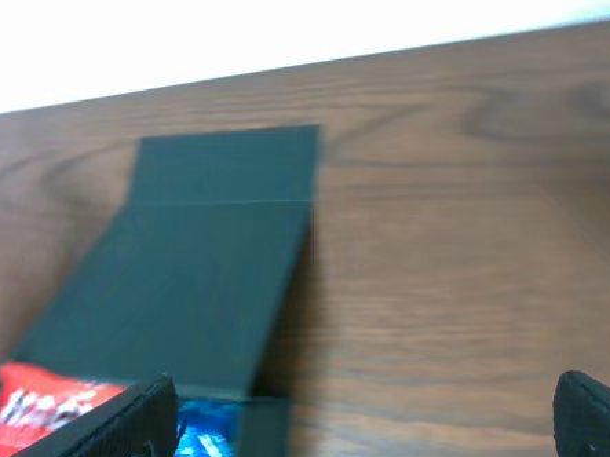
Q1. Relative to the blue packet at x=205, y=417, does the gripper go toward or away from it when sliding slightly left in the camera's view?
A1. toward

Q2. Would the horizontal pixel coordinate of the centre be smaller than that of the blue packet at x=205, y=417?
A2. no

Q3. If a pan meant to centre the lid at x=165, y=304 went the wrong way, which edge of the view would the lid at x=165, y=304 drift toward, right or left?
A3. left

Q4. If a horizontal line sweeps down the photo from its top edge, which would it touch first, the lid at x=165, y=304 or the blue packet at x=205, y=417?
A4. the lid

